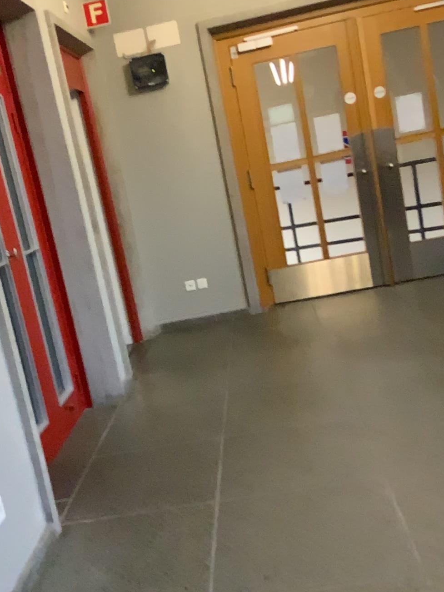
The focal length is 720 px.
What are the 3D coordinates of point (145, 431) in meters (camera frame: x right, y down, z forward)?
(-0.43, 0.75, 3.99)

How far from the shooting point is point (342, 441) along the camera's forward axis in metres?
3.37

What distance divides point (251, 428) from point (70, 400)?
1146 mm

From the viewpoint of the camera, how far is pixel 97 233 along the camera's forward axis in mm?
4550

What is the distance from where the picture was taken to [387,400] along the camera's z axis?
12.3ft

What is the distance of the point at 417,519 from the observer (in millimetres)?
2592

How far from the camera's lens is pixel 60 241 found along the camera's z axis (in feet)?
14.1

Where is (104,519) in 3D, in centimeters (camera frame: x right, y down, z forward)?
(-49, 94, 303)

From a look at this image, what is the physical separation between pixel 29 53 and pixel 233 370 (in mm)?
2352

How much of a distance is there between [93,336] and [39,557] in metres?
1.85

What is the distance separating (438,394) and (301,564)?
1.56 metres

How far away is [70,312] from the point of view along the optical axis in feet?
14.2

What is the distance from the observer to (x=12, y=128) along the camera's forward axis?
399 cm

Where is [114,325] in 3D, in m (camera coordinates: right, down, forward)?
(-0.70, 0.19, 4.65)

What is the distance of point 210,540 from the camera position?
2719 mm

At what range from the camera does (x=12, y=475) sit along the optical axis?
2.64 m
